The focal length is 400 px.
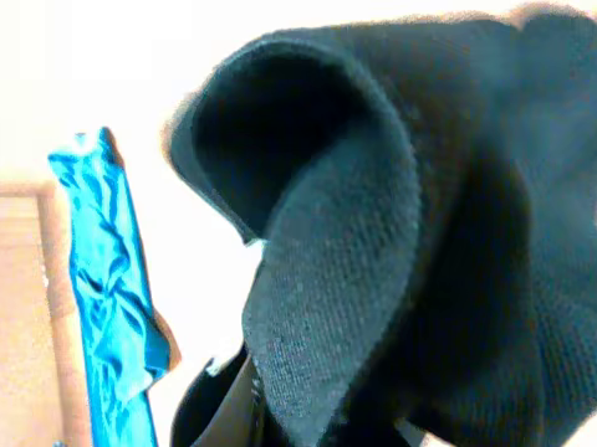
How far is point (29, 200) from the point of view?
0.891 m

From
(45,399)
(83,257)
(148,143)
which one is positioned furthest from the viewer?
(45,399)

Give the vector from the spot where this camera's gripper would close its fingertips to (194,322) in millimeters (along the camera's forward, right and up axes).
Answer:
(348, -115, -73)

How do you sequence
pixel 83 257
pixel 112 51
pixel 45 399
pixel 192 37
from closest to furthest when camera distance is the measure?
pixel 192 37 < pixel 112 51 < pixel 83 257 < pixel 45 399

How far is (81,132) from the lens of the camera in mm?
653

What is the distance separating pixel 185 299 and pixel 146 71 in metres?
0.283

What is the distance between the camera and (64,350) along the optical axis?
31.49 inches

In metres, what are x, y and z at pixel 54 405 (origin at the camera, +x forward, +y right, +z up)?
(0.826, -0.498, -0.372)

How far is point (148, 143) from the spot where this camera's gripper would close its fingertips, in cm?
46.7

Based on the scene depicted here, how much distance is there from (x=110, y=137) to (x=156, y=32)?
18.1cm

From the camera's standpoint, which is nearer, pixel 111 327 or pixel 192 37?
pixel 192 37

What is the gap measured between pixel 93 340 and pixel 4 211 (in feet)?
1.458

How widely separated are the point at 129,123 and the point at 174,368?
319mm

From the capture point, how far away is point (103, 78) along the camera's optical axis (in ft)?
1.921

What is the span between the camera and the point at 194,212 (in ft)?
1.421

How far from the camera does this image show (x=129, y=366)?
53.8cm

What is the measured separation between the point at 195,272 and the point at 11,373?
0.620 m

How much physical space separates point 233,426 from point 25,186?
97.1 cm

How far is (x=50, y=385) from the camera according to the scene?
2.722ft

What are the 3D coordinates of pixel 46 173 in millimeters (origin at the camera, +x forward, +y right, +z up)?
(823, -511, 102)

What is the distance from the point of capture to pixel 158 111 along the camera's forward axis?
47.9 cm

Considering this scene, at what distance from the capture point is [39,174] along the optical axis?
2.693ft

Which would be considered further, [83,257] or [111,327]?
[83,257]

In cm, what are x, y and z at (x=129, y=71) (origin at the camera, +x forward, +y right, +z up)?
(53.0, -22.1, 20.0)

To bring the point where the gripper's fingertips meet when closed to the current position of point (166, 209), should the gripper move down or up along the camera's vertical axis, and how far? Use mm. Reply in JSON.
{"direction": "up", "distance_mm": 51}

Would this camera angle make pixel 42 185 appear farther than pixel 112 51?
Yes
